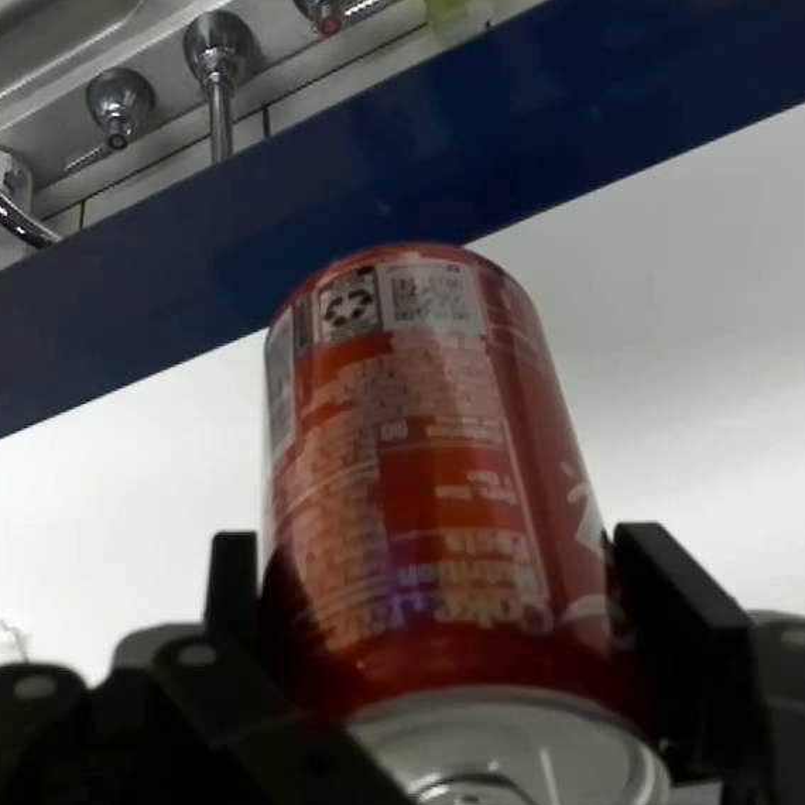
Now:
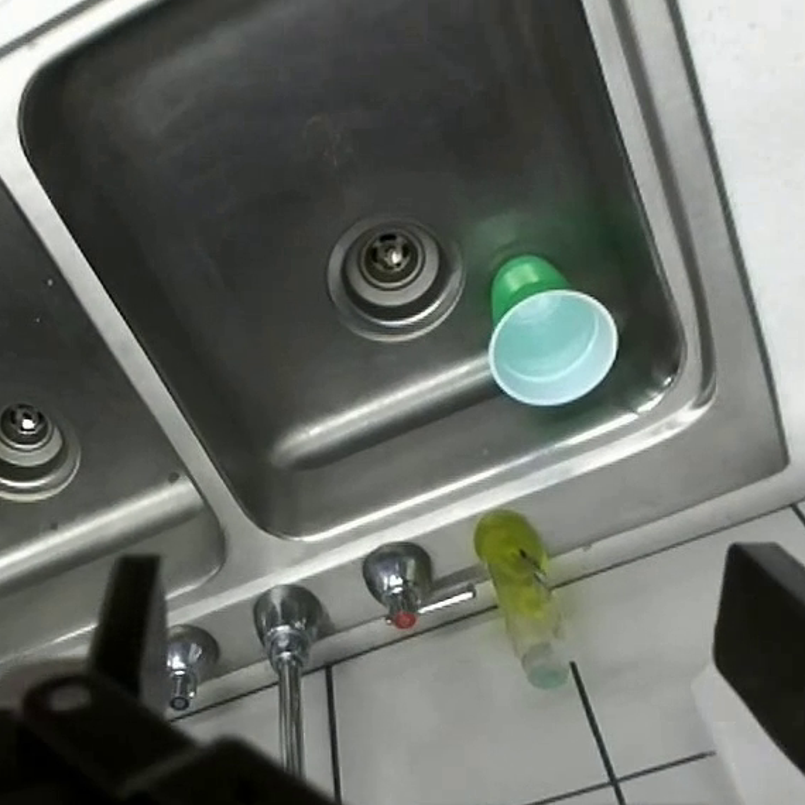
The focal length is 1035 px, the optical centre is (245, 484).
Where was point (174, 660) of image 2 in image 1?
[108, 102]
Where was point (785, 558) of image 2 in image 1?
moved
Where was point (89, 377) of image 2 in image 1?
out of view
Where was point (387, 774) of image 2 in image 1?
hidden
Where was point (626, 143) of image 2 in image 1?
out of view
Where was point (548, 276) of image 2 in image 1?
out of view
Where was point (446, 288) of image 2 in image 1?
out of view
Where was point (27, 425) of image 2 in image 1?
out of view
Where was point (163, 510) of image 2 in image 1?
out of view
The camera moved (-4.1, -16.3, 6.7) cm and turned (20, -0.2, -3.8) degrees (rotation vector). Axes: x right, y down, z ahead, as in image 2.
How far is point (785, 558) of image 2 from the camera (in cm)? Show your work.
In image 1: it moved, so can't triangulate
Depth by eye ≈ 14.5 cm
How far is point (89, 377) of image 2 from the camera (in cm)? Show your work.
In image 1: out of view, so can't triangulate
Depth by eye ≈ 90.8 cm
